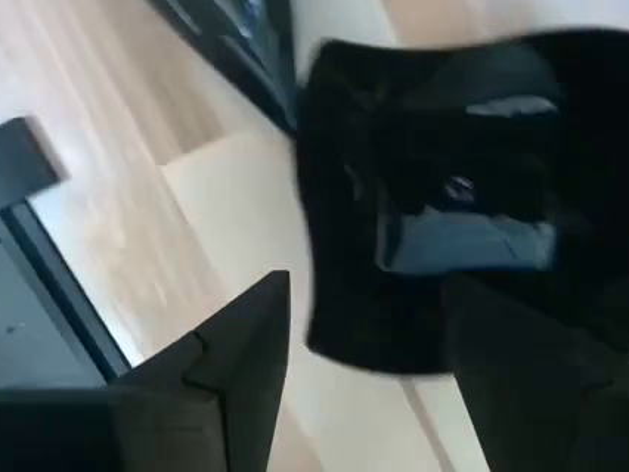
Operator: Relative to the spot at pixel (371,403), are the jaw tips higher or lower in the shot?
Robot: higher
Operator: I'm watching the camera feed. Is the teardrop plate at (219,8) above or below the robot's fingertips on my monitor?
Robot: above
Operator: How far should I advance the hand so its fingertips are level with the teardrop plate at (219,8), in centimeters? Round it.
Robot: 4 centimeters
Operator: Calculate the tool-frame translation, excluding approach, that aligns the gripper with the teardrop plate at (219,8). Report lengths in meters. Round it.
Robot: left 0.04 meters and up 0.06 meters
